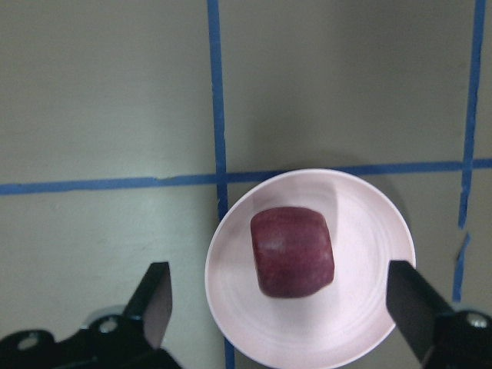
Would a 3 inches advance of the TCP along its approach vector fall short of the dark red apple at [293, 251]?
yes
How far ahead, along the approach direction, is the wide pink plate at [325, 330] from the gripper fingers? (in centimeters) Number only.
18.2
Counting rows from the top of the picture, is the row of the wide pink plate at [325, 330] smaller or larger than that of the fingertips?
larger
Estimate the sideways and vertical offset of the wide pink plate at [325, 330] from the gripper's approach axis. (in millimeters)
right by 59; down by 152
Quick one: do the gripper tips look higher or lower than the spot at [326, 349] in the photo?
higher
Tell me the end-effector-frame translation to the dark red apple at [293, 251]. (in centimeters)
right by 1.7; down by 3.7; forward by 11.1
